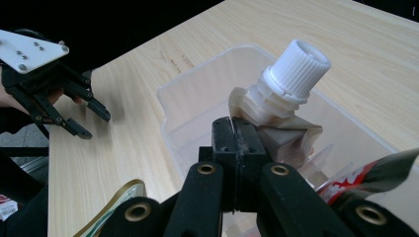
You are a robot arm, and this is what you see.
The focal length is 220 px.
Q1. quick q: the surface at (34, 160) farther from cam than the container at pixel (197, 74)?
A1. yes

Q2. Who is nearer to the camera, the surface at (65, 188) or the surface at (169, 114)?
A2. surface at (169, 114)

Q3. What's the z-distance of the surface at (344, 22) from the camera? Answer in mm. Leave out the unit.
A3. 364

Q4. From this vantage point, how far off is the surface at (373, 10)? Answer in mm. Leave out the unit.
A4. 363

Q5. Using depth, how far is the surface at (169, 114) from the container at pixel (197, 74)? Answer in mm. Leave out the unit.
A5. 60

Q6. Could you work out the distance between the surface at (274, 205) and the surface at (252, 208)? Answer in mm. Leave out the unit.
A6. 22

Q7. Has the surface at (274, 205) got more than 90 millimetres of space between it and the camera?
A7. no

